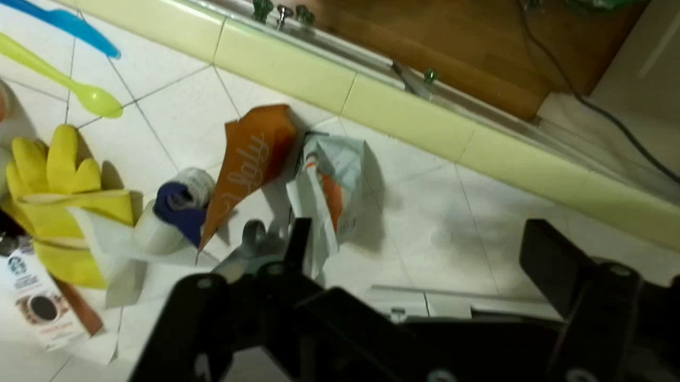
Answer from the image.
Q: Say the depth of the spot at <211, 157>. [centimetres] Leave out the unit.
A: 48.8
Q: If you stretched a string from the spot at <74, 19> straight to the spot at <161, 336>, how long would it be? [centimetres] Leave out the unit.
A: 47.6
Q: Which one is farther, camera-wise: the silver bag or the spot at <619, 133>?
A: spot at <619, 133>
